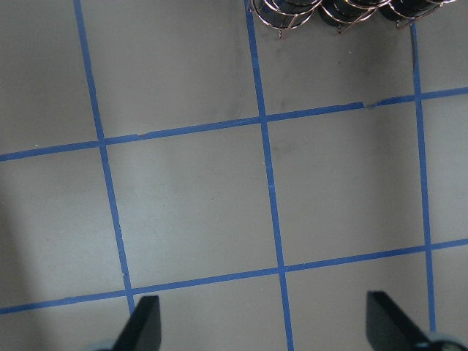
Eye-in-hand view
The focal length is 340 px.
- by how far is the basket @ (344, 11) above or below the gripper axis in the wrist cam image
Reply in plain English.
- Aligning the fingers with the basket @ (344, 11), as seen in the wrist camera, takes a vertical move of 9.5in up.
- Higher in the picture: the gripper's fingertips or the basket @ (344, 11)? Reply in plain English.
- In the picture, the basket @ (344, 11) appears higher than the gripper's fingertips.
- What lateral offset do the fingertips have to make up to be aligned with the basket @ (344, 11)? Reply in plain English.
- The left/right gap between the gripper fingers and the basket @ (344, 11) measures 5.0in right.
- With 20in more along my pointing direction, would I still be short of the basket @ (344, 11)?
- no
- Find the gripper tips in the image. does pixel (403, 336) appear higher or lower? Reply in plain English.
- In the image, pixel (403, 336) appears lower than the gripper tips.
